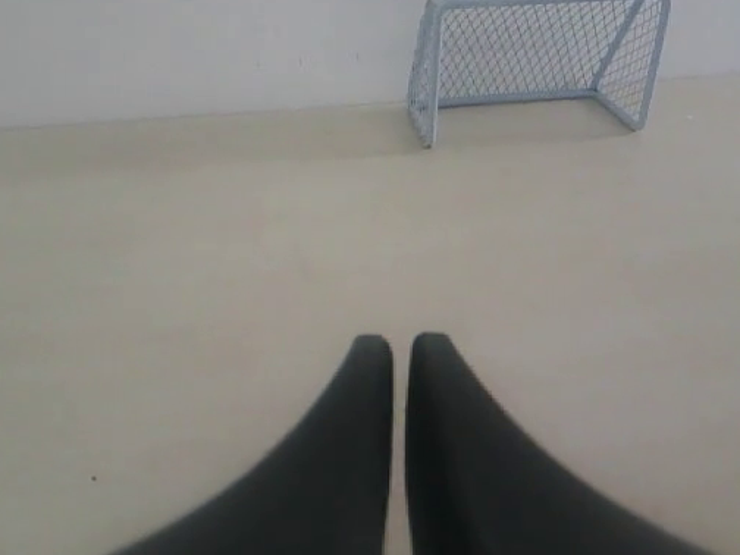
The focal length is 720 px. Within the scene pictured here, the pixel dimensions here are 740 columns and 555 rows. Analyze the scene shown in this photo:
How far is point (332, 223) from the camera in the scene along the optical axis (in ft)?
1.677

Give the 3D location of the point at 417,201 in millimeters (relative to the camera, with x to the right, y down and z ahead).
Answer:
(36, -57, 537)

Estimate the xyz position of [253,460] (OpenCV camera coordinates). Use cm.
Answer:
(-5.3, 8.4, 34.4)

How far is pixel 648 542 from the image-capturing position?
6.1cm

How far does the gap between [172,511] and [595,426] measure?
0.653ft

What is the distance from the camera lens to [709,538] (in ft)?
1.008

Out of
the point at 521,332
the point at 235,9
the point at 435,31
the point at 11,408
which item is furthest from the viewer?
the point at 235,9

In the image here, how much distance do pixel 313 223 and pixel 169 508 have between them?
236 mm

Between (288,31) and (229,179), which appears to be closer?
(229,179)

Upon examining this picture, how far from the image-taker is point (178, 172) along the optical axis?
1.893ft

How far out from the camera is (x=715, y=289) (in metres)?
0.444

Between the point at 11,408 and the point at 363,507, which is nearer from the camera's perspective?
the point at 363,507

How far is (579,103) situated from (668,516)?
46.8 cm

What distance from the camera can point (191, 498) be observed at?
32.8 cm

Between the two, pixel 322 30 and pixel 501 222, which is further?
pixel 322 30

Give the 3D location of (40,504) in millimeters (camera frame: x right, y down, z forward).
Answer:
(-141, 97, 328)

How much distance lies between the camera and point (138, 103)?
25.64 inches

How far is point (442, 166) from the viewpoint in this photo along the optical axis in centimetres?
58.2

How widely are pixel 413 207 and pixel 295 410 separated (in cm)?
21.0

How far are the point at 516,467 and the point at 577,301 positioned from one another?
0.376 m

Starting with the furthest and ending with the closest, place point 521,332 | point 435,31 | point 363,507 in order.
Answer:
point 435,31 > point 521,332 > point 363,507

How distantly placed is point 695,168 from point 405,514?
404 millimetres

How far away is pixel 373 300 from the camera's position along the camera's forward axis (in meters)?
0.441
